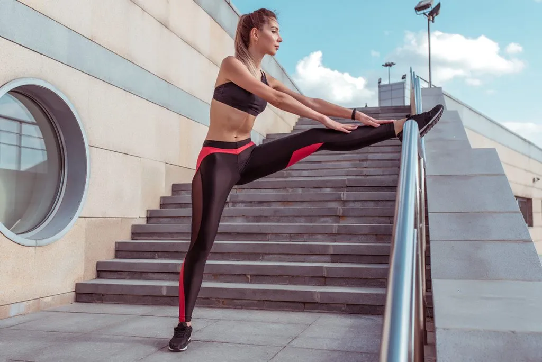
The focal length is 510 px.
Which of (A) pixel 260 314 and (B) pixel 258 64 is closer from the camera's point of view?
(B) pixel 258 64

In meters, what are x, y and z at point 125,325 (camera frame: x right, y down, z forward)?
(-1.17, 1.16, 4.07)

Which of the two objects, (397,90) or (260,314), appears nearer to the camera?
(260,314)

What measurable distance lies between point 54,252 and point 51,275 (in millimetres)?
229

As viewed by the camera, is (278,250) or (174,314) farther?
(278,250)

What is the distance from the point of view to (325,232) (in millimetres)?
5738

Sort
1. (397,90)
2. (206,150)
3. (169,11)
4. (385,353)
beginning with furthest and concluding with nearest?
(397,90) > (169,11) > (206,150) > (385,353)

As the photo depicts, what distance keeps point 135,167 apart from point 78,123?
52.2 inches

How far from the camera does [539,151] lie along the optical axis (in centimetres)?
1962

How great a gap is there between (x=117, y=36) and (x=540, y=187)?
58.5 ft

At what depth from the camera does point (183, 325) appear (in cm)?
338

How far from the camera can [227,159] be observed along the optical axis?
134 inches

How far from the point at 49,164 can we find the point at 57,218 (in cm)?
60

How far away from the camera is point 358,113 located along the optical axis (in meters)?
3.28

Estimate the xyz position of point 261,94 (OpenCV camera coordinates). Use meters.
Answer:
(-0.06, -0.56, 3.30)

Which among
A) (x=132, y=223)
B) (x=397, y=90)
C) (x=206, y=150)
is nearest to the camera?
(x=206, y=150)

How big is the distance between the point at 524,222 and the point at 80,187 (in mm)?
4339

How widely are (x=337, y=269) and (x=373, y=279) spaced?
36 centimetres

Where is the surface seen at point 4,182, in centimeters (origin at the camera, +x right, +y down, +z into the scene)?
(-259, 1, 492)

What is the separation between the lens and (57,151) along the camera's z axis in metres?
5.50

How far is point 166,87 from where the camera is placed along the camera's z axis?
7.60m

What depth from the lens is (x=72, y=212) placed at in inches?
211

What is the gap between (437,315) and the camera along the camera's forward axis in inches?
109
